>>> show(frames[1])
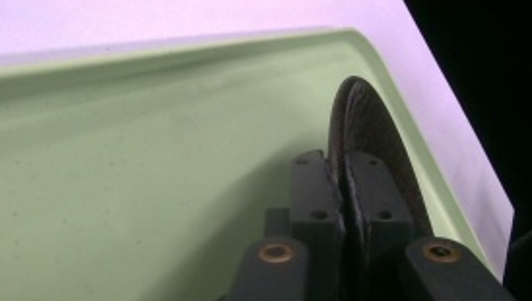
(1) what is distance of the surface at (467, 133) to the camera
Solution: 49.2 centimetres
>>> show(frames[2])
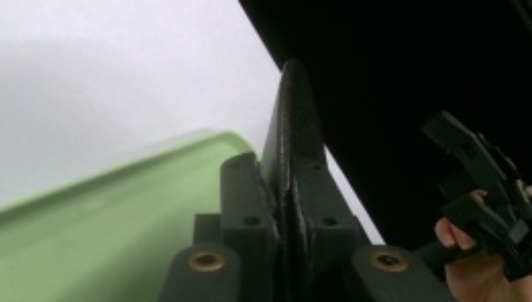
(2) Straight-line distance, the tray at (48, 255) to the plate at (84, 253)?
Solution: 2.0 centimetres
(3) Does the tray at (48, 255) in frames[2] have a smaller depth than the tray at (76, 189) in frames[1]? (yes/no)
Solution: no
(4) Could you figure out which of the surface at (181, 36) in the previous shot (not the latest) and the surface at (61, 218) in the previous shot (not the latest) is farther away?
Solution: the surface at (181, 36) in the previous shot (not the latest)
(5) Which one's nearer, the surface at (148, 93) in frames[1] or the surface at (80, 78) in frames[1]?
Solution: the surface at (80, 78) in frames[1]
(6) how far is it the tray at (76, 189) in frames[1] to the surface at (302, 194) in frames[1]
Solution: 6.8 centimetres
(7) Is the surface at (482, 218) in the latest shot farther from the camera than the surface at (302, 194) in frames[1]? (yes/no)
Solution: yes
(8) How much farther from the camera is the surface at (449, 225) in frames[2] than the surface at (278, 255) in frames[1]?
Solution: 36.3 centimetres
